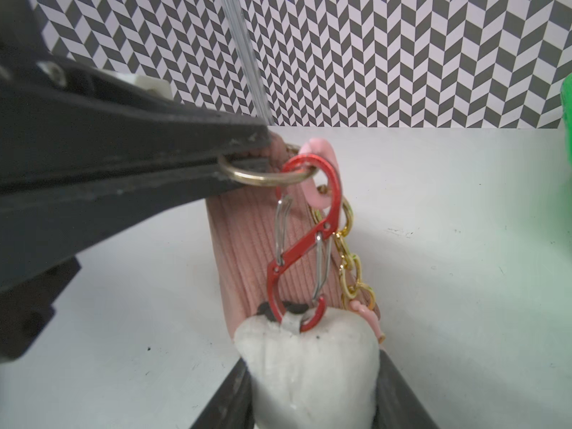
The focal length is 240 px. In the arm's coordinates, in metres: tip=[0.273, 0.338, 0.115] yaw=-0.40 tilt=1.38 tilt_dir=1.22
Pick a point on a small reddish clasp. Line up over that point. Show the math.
Small reddish clasp: at (328, 226)
Going straight down, the gripper lands at: (293, 360)
Gap right in the picture ≈ 0.023 m
Gap up in the picture ≈ 0.024 m
Picture right, in the arm's axes = (cos(yaw), sin(yaw)) = (cos(-0.40), sin(-0.40)) = (0.921, -0.389)
Picture up, in the arm's axes = (-sin(yaw), cos(yaw)) = (0.389, 0.921)
Move = gap right · picture right + gap up · picture up = 0.023 · (0.921, -0.389) + 0.024 · (0.389, 0.921) = (0.031, 0.013) m
Goal = tip + move = (0.273, 0.338) + (0.031, 0.013) = (0.304, 0.351) m
Distance to move = √(0.031² + 0.013²) = 0.034 m
Lined up before moving (within 0.02 m)? 0.034 ≥ 0.02, so no
